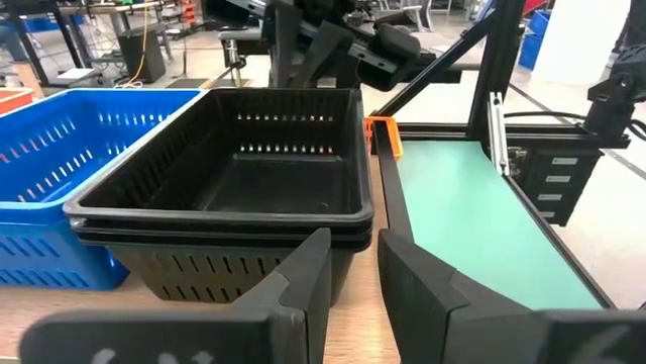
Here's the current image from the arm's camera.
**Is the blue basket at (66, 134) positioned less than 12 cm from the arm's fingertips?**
No

